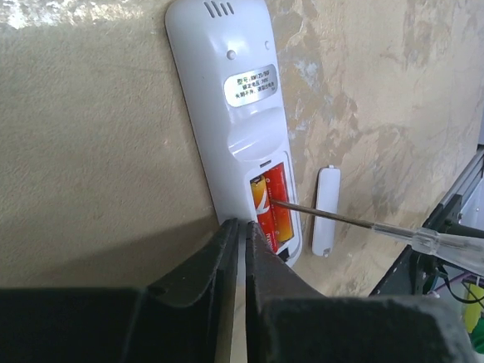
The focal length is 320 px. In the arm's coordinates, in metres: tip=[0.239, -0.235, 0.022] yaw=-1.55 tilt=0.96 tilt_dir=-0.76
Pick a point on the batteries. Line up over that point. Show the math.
Batteries: at (266, 209)
Where the gripper would land: (241, 229)
Error right in the picture ≈ 0.013 m
Error up in the picture ≈ 0.008 m
Picture right, in the arm's axes = (cos(yaw), sin(yaw)) = (cos(-1.55), sin(-1.55)) = (0.021, -1.000)
Picture up, in the arm's axes = (-sin(yaw), cos(yaw)) = (1.000, 0.021)
Move = error right · picture right + error up · picture up = 0.013 · (0.021, -1.000) + 0.008 · (1.000, 0.021) = (0.008, -0.013) m
Target = tip + move = (0.239, -0.235) + (0.008, -0.013) = (0.247, -0.248) m
Distance to move = √(0.008² + (-0.013)²) = 0.015 m
Lined up already (within 0.02 m)? 0.015 < 0.02, so yes
